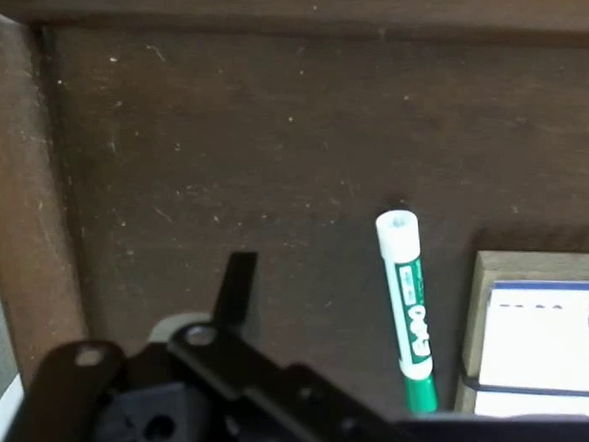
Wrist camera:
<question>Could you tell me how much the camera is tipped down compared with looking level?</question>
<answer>60°</answer>
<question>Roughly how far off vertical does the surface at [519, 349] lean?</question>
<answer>89°</answer>
